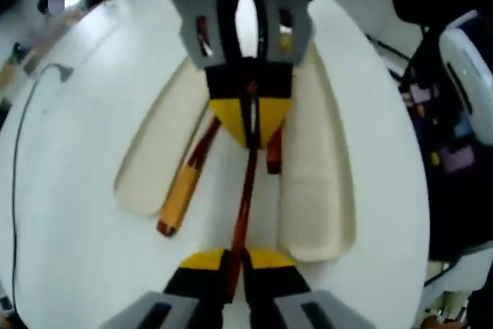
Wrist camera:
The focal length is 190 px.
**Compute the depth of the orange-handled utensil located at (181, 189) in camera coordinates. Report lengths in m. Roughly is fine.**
Its depth is about 0.13 m.

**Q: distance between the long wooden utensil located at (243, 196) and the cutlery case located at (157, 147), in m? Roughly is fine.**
Estimated: 0.09 m.

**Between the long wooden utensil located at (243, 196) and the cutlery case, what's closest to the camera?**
Closer: the long wooden utensil

